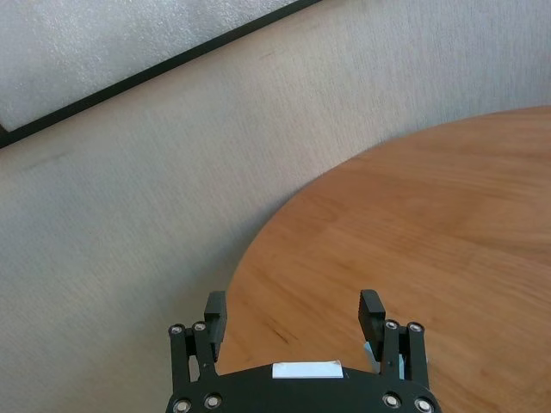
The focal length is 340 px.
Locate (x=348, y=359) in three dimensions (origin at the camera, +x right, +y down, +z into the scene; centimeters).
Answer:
(6.4, 12.4, 27.8)

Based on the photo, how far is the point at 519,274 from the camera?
282 mm

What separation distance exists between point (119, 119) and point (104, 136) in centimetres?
2.9

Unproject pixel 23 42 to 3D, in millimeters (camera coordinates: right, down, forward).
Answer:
(-261, -177, 353)

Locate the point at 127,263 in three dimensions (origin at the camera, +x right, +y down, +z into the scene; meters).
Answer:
(-0.216, 0.081, 0.505)

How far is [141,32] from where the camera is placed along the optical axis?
0.385m

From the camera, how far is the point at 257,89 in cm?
47.7

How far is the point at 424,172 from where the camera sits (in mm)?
457

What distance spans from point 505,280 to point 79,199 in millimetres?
489

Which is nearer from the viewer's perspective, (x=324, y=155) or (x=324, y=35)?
(x=324, y=35)

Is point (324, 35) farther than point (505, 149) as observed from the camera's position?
Yes

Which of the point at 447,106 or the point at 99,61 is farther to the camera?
the point at 447,106

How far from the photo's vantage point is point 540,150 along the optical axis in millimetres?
404

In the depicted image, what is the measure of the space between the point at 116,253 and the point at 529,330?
0.485 metres

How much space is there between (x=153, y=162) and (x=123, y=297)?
22.1 cm

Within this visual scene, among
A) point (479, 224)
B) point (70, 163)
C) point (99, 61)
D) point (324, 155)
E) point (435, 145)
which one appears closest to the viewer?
point (479, 224)

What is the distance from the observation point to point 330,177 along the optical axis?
0.547m

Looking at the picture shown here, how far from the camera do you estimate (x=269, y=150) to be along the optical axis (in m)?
0.518

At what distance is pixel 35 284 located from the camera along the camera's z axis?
0.468 meters

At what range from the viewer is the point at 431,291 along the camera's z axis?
30.2cm

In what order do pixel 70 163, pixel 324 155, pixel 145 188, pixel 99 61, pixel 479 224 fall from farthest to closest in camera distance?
pixel 324 155
pixel 145 188
pixel 70 163
pixel 99 61
pixel 479 224

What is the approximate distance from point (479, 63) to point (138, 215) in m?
0.636

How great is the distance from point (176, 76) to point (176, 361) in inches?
15.37
